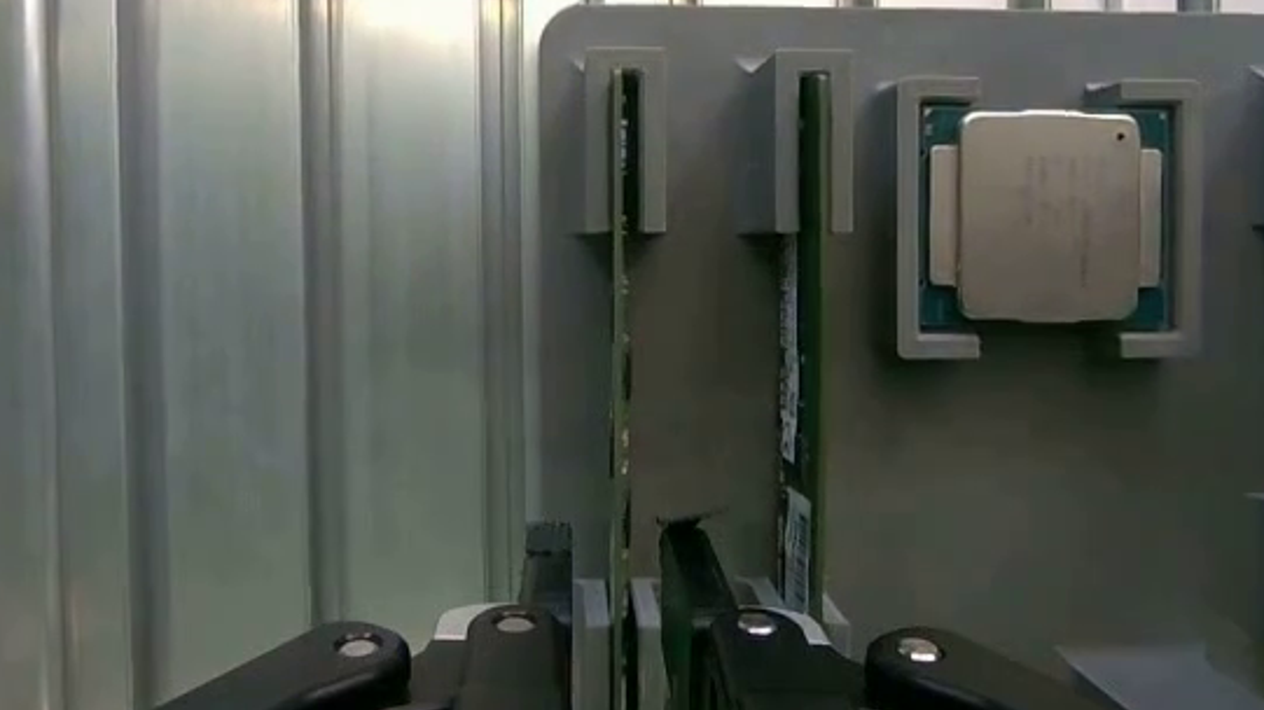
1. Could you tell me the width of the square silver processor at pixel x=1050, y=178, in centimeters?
Just about 3.8 centimeters.
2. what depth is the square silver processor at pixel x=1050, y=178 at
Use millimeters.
About 186 millimeters from the camera.
